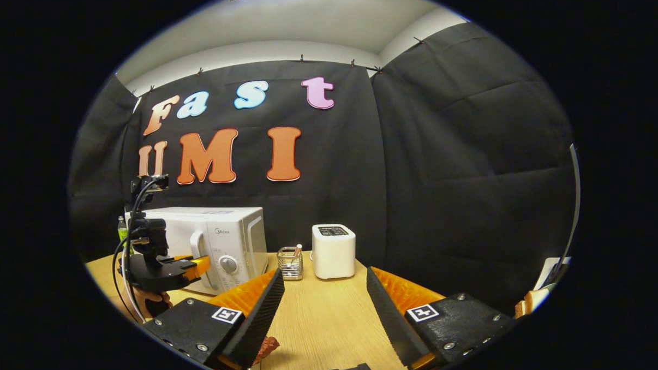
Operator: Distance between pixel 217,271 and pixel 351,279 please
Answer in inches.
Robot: approx 14.2 inches
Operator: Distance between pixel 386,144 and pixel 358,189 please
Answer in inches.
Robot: approx 13.1 inches
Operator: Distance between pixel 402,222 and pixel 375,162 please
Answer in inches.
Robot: approx 14.7 inches
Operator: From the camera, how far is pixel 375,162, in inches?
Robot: Around 35.0 inches.
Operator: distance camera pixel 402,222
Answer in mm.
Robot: Somewhere near 754 millimeters.
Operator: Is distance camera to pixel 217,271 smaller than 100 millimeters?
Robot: no
